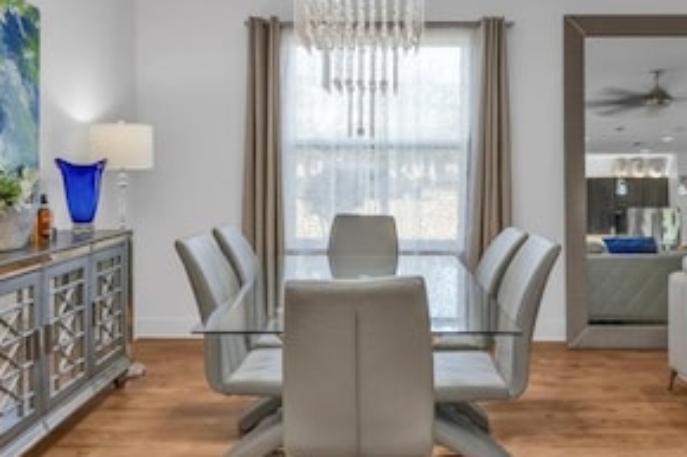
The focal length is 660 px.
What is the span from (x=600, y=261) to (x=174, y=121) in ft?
10.4

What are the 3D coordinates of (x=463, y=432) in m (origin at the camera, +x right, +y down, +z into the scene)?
(0.44, 0.73, 2.42)

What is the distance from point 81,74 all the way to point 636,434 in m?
3.53

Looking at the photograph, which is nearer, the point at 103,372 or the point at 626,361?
the point at 103,372

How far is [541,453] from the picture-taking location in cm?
277

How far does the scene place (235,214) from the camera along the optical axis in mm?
4740

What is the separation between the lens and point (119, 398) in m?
3.52

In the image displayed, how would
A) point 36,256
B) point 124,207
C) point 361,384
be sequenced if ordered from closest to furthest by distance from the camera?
point 361,384
point 36,256
point 124,207

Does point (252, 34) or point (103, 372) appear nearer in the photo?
point (103, 372)

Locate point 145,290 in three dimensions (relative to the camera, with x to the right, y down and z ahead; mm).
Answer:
(-1394, 423, 4783)

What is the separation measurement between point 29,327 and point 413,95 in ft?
9.56

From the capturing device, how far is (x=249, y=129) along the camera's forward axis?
179 inches

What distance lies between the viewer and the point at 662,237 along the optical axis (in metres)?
4.44

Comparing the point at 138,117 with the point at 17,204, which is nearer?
the point at 17,204

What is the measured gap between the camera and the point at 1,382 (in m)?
2.44

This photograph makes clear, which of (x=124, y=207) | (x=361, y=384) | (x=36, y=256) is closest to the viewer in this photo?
(x=361, y=384)

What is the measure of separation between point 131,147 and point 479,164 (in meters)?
2.27

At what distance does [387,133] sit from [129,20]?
6.42 feet

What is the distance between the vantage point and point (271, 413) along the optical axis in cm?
287

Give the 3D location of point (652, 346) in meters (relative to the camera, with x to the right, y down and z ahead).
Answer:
(2.13, 0.80, 4.46)

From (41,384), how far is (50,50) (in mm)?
1831

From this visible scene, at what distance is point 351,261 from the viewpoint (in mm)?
3364

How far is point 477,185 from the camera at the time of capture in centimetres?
449
